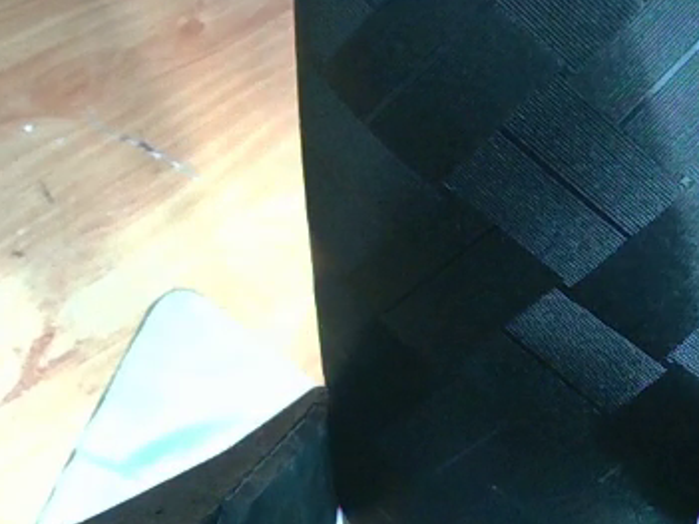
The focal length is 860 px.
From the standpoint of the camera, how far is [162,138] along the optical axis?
282 mm

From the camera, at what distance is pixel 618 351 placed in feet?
0.34

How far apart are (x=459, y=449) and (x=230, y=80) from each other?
0.690 ft

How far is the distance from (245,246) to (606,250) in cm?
21.9

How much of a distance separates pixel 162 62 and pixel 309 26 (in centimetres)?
18.4

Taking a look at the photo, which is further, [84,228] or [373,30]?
[84,228]

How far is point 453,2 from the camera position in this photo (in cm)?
9.3

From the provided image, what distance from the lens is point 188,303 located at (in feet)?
0.95

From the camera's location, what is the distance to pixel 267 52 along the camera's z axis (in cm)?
31.1

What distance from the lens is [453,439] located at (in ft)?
0.38

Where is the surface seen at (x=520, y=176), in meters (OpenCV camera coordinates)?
(0.020, -0.010, 0.097)

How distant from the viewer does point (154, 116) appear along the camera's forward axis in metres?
0.28

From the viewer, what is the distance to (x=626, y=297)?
0.329 ft

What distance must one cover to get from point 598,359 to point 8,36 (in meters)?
0.20

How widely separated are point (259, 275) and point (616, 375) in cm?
21.9

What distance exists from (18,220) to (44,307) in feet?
0.08

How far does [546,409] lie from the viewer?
108mm

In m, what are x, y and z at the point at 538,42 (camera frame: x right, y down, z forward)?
(0.020, -0.024, 0.092)

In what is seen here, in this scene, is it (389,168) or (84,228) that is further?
(84,228)

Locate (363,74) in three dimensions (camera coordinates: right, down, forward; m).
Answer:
(0.002, -0.021, 0.101)

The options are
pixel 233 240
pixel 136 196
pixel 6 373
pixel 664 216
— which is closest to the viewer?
pixel 664 216

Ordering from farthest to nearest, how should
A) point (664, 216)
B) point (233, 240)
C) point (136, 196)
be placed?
point (233, 240) → point (136, 196) → point (664, 216)

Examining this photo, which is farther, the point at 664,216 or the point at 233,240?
the point at 233,240
